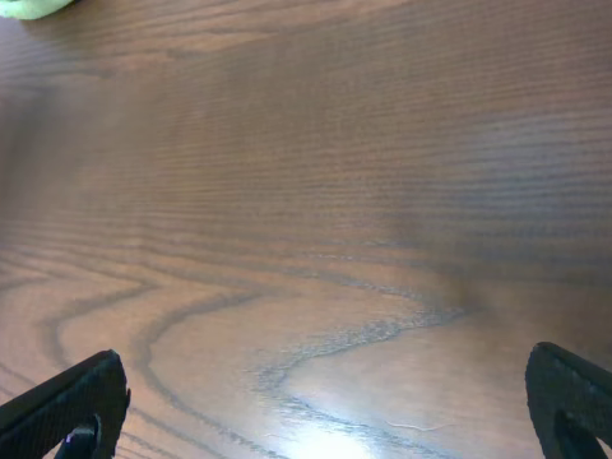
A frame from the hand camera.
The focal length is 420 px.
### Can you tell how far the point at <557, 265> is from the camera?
about 17.0 centimeters

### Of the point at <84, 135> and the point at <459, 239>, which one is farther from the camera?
the point at <84, 135>

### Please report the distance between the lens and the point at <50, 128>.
about 38.5 centimeters

